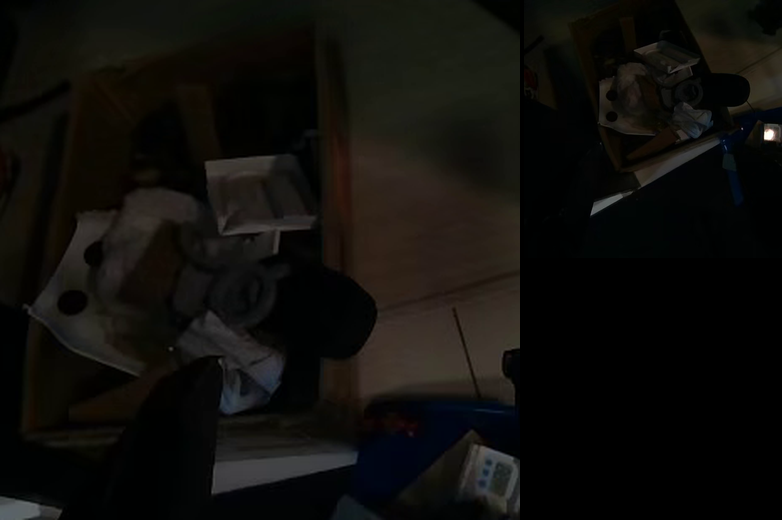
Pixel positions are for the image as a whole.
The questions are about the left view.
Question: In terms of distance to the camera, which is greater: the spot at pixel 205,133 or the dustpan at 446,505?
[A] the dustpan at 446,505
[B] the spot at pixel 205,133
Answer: [B] the spot at pixel 205,133

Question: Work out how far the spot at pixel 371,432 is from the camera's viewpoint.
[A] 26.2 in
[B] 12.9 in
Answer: [A] 26.2 in

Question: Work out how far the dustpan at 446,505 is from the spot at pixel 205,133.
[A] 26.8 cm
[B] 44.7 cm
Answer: [B] 44.7 cm

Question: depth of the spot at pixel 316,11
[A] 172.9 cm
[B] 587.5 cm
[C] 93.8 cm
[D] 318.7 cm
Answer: [C] 93.8 cm

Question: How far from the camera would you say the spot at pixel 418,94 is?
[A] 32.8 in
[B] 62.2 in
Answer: [A] 32.8 in

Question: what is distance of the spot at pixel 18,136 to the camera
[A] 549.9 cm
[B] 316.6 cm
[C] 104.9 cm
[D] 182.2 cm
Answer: [C] 104.9 cm

